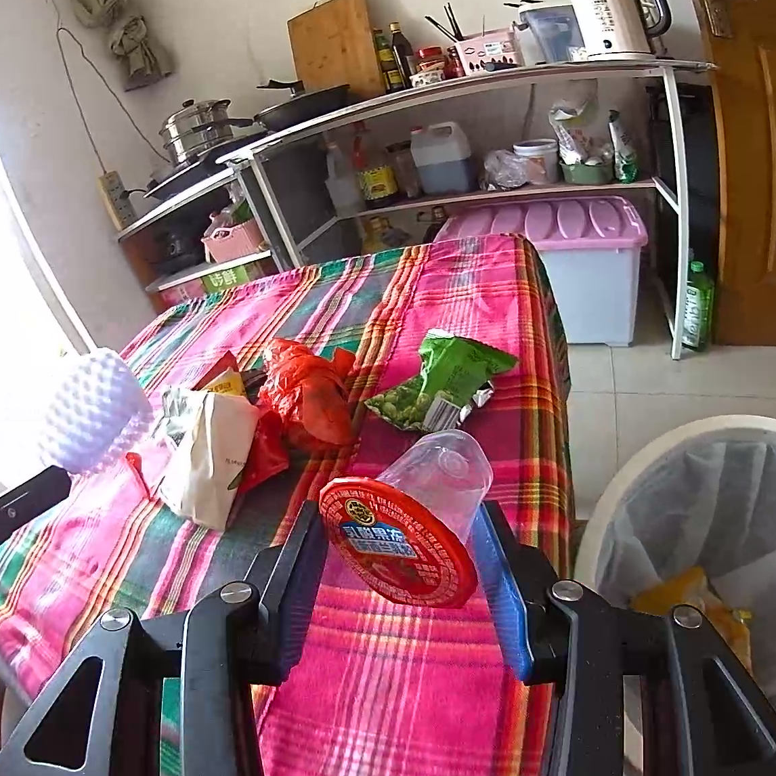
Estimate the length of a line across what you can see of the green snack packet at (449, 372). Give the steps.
Real size ~ 7.1 cm
Edges: (400, 428), (477, 341)
Size in pixels = sqrt((477 - 400)**2 + (428 - 341)**2) = 116 px
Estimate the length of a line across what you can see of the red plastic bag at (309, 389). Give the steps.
Real size ~ 5.8 cm
Edges: (302, 449), (314, 354)
Size in pixels = sqrt((314 - 302)**2 + (449 - 354)**2) = 96 px
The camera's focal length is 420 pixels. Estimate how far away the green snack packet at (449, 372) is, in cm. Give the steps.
Distance = focal length * real size / size in pixels = 420 * 7.1 / 116 = 25.7 cm
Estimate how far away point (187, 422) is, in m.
0.319
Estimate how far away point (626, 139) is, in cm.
79.7
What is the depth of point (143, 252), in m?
1.302
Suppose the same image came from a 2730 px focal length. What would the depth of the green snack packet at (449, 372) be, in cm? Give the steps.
Distance = focal length * real size / size in pixels = 2730 * 7.1 / 116 = 167.1 cm
